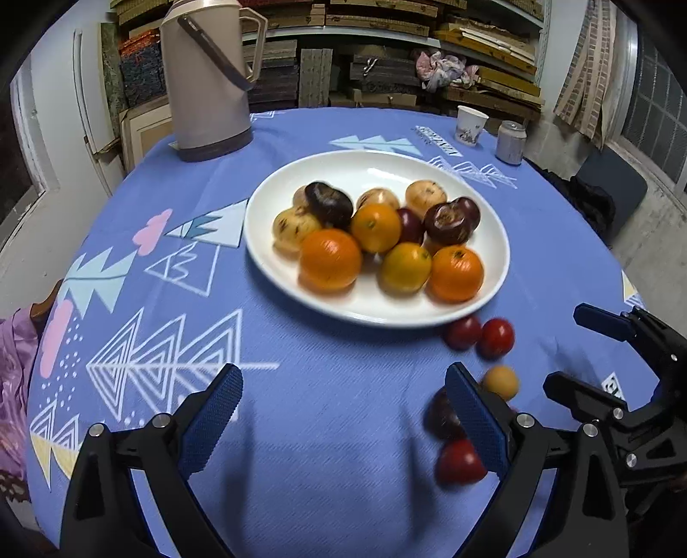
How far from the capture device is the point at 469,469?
113 mm

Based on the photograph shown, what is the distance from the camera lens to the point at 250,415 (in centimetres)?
15.2

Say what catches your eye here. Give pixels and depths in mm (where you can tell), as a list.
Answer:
- tall beige thermos (206,78)
- small tan fruit (501,381): 150 mm
- white plate (274,265)
- paper cup (471,124): 438 mm
- drink can (510,141): 404 mm

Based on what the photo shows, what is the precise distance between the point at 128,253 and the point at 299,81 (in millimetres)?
1310

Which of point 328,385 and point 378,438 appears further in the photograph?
point 328,385

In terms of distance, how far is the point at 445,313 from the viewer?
181 millimetres

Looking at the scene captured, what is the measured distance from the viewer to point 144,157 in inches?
16.09

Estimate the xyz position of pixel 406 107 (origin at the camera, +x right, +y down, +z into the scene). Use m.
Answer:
(0.339, -1.018, 1.169)

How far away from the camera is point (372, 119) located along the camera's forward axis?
0.527 m

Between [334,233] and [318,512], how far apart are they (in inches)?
7.36

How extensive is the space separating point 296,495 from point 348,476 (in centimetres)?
3.5

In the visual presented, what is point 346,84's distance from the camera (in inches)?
47.07

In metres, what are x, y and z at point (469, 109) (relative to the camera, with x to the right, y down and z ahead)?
(0.281, -0.413, 0.441)

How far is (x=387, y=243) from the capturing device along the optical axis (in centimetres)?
18.8

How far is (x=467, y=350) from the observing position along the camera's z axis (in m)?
0.188

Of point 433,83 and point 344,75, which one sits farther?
point 344,75

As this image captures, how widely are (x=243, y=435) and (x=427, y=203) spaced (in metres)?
0.258

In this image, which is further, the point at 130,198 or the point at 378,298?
the point at 130,198
